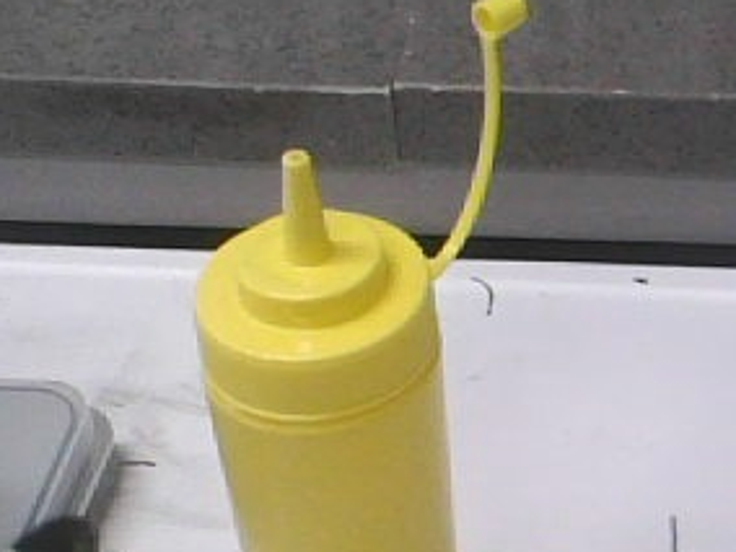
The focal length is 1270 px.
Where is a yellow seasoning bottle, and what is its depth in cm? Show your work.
Position in the image: (312, 304)
Endpoints: (200, 343), (440, 368)
Apparent size = √((440 − 200)² + (368 − 343)²) = 241 px
Physical size ≈ 6.1 cm
Distance = focal length × physical size / apparent size = 1270 × 6.1 / 241 = 32.1 cm
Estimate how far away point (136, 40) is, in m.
0.57
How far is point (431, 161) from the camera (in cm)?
55.3
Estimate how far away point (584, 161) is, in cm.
54.6
